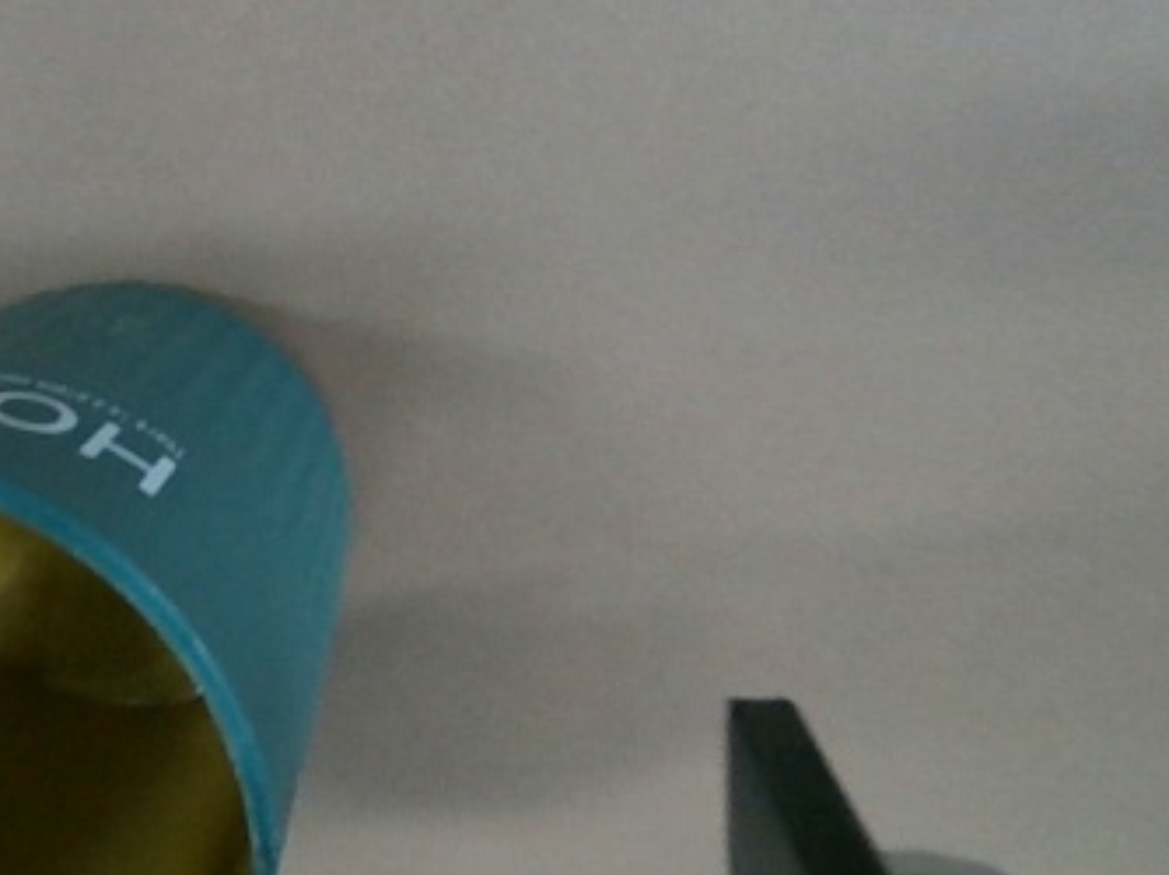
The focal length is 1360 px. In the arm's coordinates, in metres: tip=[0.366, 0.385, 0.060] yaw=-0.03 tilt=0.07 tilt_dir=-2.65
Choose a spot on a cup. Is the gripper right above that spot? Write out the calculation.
Cup: at (68, 530)
Spot straight below the gripper: (392, 545)
Offset right in the picture ≈ -0.023 m
Offset up in the picture ≈ 0.037 m
Picture right, in the arm's axes = (cos(yaw), sin(yaw)) = (cos(-0.03), sin(-0.03)) = (1.000, -0.030)
Picture up, in the arm's axes = (-sin(yaw), cos(yaw)) = (0.030, 1.000)
Move = offset right * picture right + offset up * picture up = -0.023 * (1.000, -0.030) + 0.037 * (0.030, 1.000) = (-0.022, 0.038) m
Target = tip + move = (0.366, 0.385) + (-0.022, 0.038) = (0.344, 0.423) m
Distance to move = sqrt((-0.022)^2 + 0.038^2) = 0.044 m
Lined up (within 0.02 m)? 0.044 >= 0.02, so no
